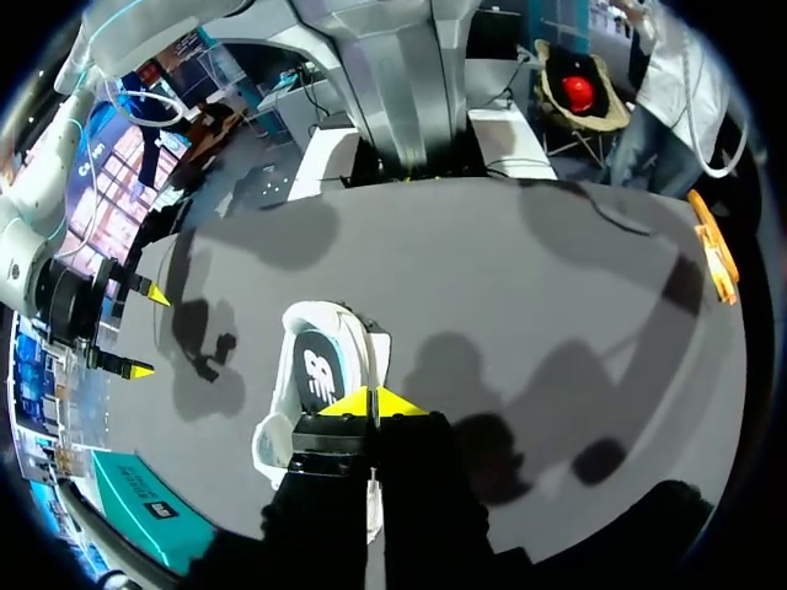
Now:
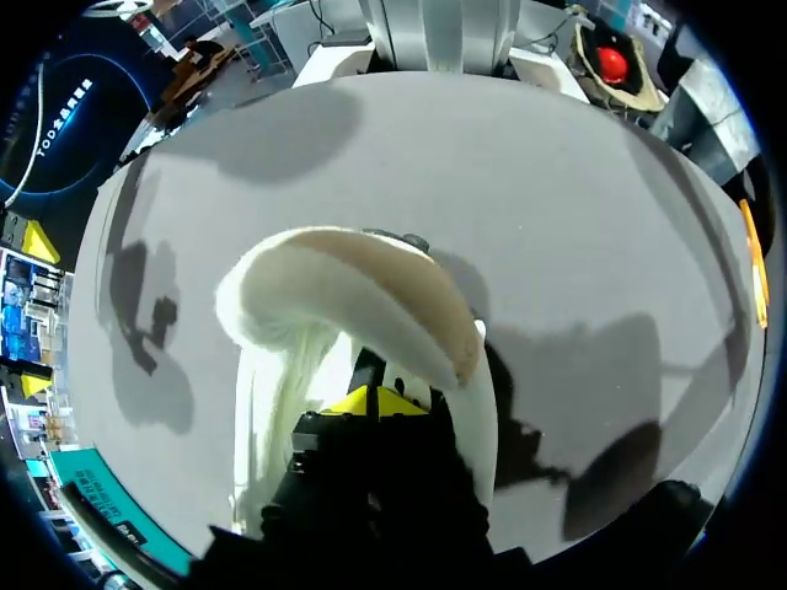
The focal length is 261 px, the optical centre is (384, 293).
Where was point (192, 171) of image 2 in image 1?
[236, 255]
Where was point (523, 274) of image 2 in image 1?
[416, 309]
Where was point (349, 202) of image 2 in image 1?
[331, 280]
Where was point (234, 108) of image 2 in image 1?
[258, 209]
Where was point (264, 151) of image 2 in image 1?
[284, 248]
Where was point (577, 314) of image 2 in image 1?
[451, 326]
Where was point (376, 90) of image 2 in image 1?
[345, 204]
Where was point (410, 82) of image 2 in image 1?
[364, 196]
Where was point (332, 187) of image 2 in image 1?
[322, 272]
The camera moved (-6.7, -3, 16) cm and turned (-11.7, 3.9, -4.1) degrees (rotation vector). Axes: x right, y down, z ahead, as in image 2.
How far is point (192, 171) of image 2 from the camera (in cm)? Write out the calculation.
Same point in image 1: (236, 255)
Lens distortion: too large to triangulate
Depth ≈ 21.4 cm
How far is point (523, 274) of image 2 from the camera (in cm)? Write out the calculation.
Same point in image 1: (416, 309)
Lens distortion: too large to triangulate
Depth ≈ 14.1 cm
